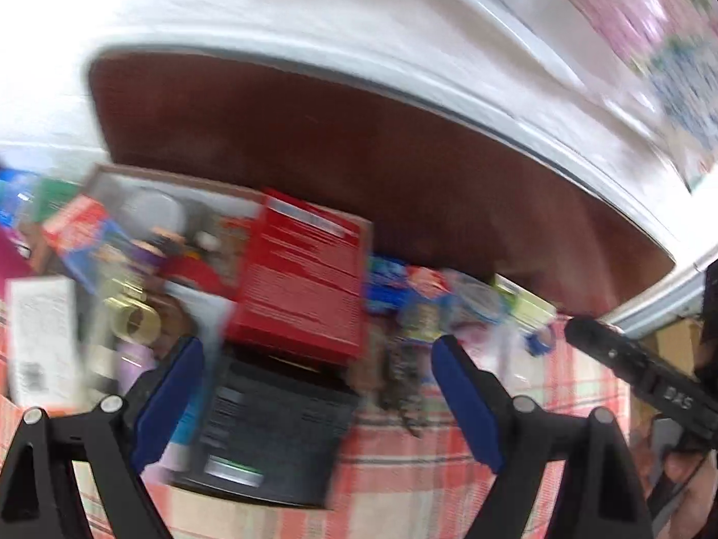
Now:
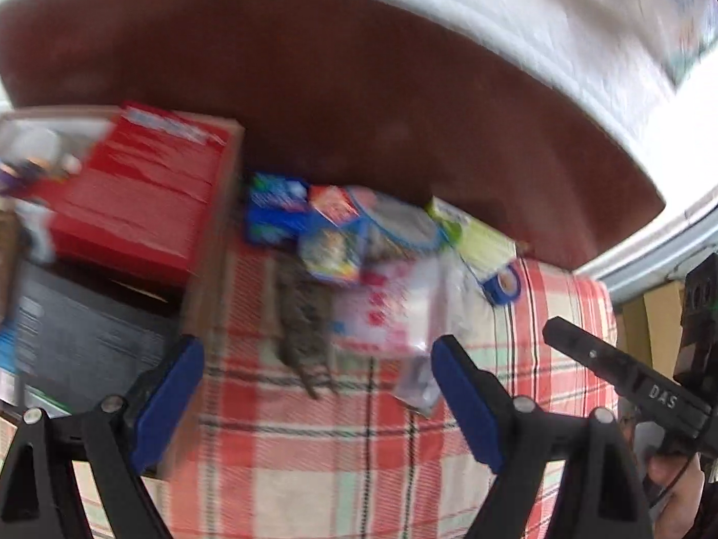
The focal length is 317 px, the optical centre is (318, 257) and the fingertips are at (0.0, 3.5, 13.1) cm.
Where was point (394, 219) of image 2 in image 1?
[471, 295]
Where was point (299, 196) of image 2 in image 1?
[401, 276]
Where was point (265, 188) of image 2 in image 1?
[375, 269]
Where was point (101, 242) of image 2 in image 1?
[287, 335]
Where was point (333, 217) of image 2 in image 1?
[426, 293]
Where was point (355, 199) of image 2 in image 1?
[442, 278]
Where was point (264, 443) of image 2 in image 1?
[361, 472]
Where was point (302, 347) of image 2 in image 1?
[405, 397]
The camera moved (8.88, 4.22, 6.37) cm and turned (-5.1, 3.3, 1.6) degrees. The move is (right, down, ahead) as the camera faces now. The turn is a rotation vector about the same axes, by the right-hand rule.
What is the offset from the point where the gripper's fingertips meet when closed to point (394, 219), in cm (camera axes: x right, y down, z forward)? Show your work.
Match in image 1: (471, 295)
Lens distortion: too large to triangulate
Depth by eye ≈ 28.8 cm
Right of the camera ≈ 7.1 cm
Down from the camera ≈ -3.5 cm
Offset = (right, down, depth) − fingertips = (7.1, -3.5, 28.8) − (0.0, 3.5, 13.1) = (7.1, -7.0, 15.7) cm
Between the fingers? no
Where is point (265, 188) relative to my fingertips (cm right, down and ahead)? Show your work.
Match in image 1: (375, 269)
Lens distortion: small
With the camera's turn undone = (375, 269) rotated by (5.1, -3.3, -1.6) degrees = (356, 239)
Parallax in x = 356 − 265 = 91 px
Pixels from centre = 356 − 318 = 38 px
Depth = (focal length × move right − pixels from centre × move ahead) ÷ parallax = (317 × 8.88 − 38 × 6.37) ÷ 91 = (2814.96 − 242.06) ÷ 91 = 2572.9 ÷ 91 = 28.3 cm
Right of the camera ≈ -4.8 cm
Down from the camera ≈ -6.3 cm
Offset = (right, down, depth) − fingertips = (-4.8, -6.3, 28.3) − (0.0, 3.5, 13.1) = (-4.8, -9.8, 15.2) cm
Between the fingers? no
